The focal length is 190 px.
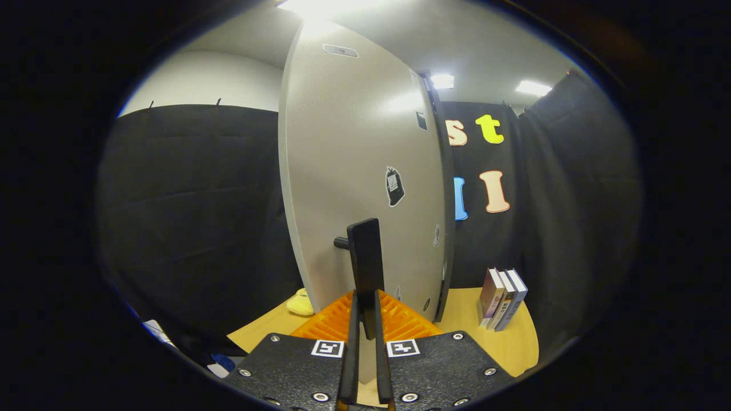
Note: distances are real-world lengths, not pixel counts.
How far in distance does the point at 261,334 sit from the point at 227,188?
3.134 feet

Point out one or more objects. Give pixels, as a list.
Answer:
- door [360, 171]

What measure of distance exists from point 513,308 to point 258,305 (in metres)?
1.397

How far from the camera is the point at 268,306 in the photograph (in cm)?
101.5

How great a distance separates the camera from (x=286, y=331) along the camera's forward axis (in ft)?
1.810

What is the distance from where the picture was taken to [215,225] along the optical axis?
2.747 ft

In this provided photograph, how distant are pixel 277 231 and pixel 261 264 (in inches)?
11.26

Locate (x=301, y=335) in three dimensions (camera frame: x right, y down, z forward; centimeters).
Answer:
(-3.8, 7.8, 7.7)

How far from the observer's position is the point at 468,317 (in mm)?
554

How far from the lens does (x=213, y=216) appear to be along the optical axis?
2.717ft

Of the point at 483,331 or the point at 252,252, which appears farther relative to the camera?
the point at 252,252

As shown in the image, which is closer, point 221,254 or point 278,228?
point 221,254

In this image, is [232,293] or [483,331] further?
[232,293]

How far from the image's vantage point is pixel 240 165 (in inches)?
38.28

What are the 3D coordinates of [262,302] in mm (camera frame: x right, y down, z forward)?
(-738, 711, 993)

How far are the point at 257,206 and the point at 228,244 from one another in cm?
35.2

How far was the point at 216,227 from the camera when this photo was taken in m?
0.839

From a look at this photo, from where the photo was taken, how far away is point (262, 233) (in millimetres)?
1082
